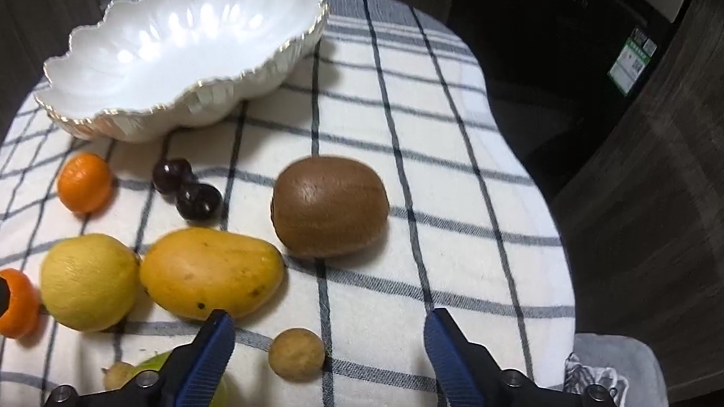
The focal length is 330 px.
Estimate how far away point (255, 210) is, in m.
0.204
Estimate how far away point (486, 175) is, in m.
0.224
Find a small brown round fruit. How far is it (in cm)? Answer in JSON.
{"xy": [298, 354], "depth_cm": 14.0}
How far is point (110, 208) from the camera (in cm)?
20.0
